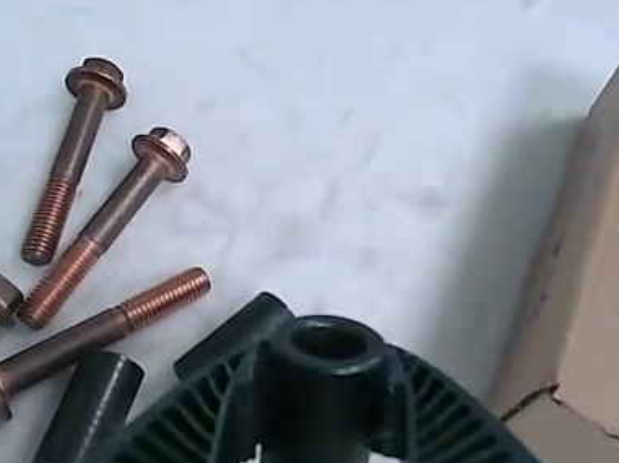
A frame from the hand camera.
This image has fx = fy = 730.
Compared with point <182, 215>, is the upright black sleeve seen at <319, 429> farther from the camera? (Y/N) N
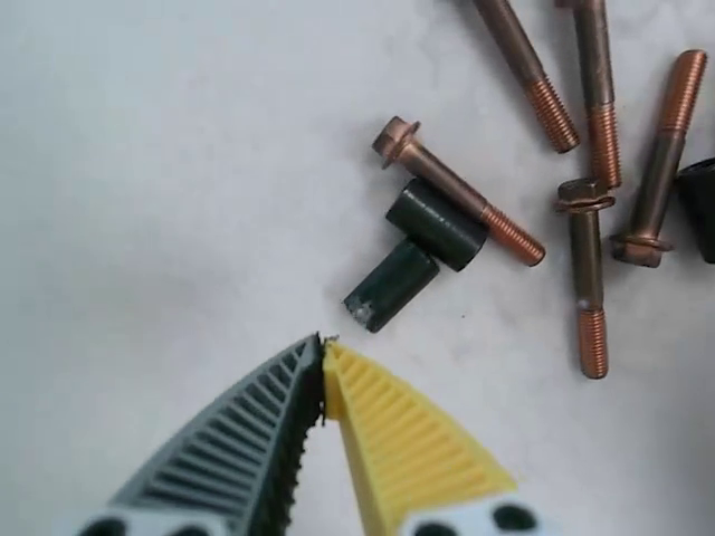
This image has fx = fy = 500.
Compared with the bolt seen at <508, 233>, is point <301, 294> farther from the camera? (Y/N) Y
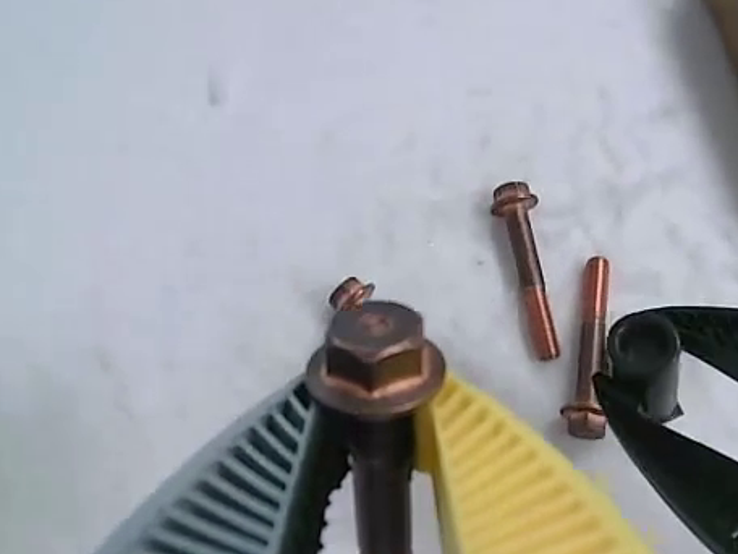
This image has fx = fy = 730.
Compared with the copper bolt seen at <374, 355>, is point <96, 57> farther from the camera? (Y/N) Y
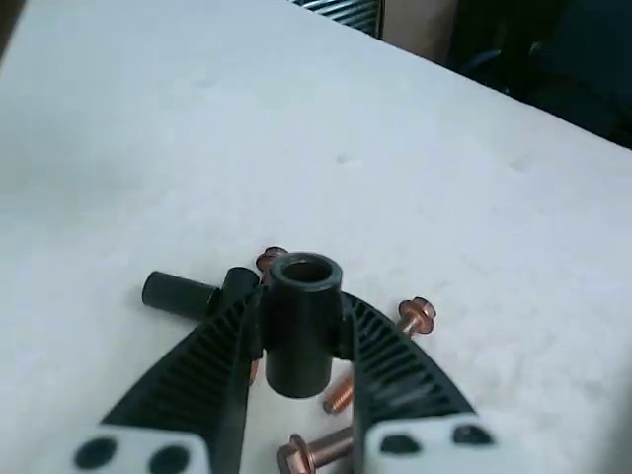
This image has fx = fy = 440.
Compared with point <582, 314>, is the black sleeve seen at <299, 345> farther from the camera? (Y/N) N
